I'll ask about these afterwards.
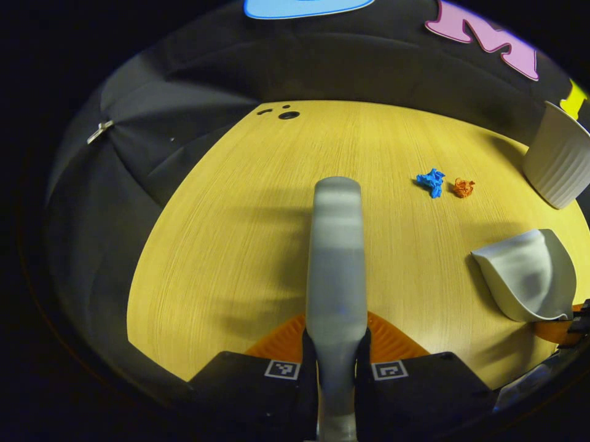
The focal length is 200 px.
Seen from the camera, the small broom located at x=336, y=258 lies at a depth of 12cm.
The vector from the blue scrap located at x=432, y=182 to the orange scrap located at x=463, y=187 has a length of 6cm.
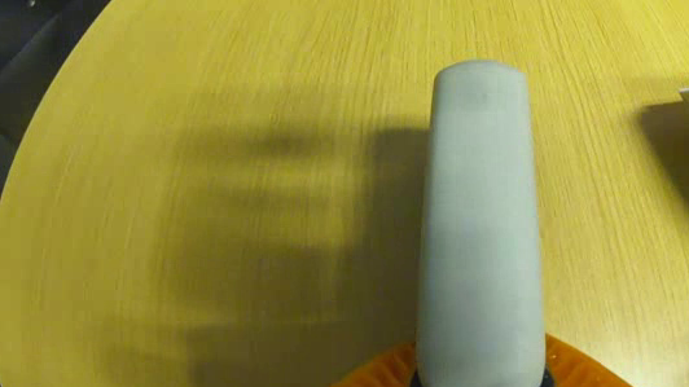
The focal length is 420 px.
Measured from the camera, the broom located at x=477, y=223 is 12cm away.
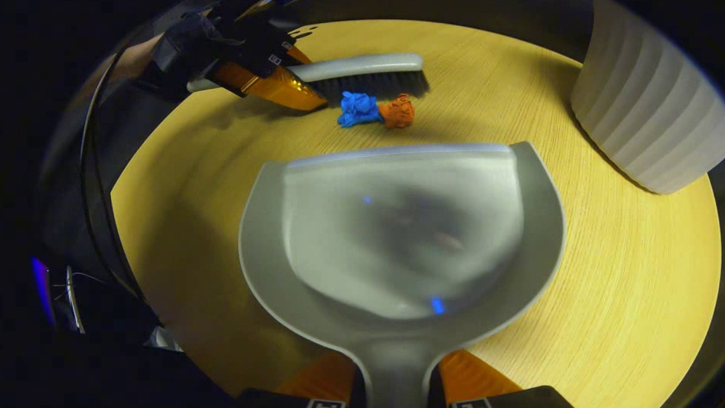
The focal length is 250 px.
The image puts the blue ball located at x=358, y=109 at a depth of 21cm.
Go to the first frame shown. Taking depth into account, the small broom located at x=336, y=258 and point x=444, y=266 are 16cm apart.
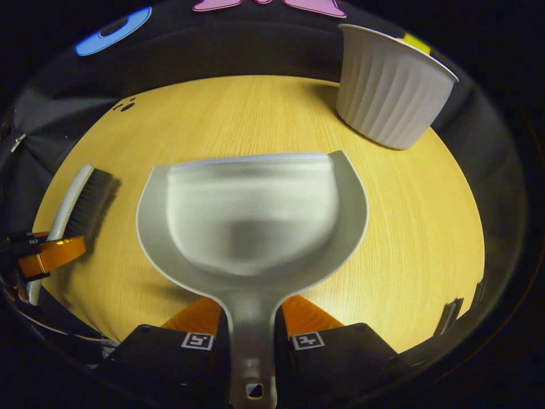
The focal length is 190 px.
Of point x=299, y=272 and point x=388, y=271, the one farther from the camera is point x=388, y=271.
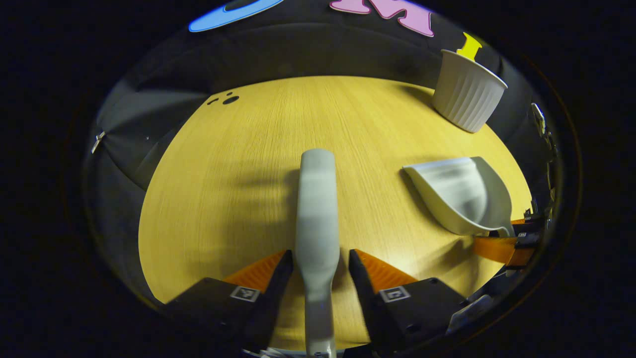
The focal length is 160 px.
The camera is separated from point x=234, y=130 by 29cm.
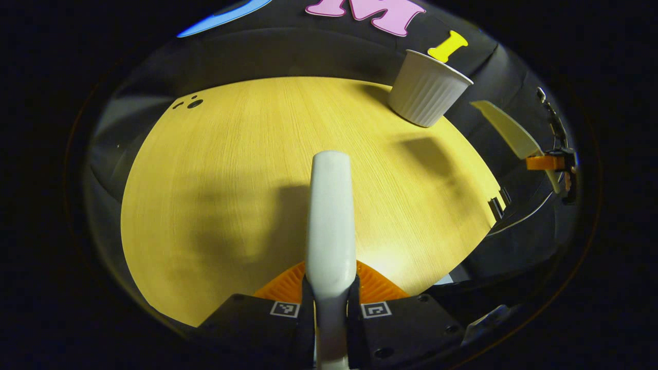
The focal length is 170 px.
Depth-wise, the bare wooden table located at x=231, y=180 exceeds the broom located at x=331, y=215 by 11cm.
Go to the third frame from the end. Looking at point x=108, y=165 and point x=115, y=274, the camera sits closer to point x=115, y=274.
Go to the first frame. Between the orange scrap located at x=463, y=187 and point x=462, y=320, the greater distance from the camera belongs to the orange scrap located at x=463, y=187.
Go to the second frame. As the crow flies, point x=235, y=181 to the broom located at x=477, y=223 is 16cm.
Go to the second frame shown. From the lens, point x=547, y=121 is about 21cm away.
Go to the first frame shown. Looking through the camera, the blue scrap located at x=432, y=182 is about 22cm away.
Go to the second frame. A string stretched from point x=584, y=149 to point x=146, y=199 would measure 27cm.
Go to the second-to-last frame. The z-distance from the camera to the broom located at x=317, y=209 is 12cm.
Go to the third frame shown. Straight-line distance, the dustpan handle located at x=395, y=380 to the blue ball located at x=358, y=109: 23cm.
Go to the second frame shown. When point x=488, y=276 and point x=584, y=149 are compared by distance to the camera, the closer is point x=488, y=276.
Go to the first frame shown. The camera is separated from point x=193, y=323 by 19cm.
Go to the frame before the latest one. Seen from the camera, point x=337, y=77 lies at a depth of 44cm.
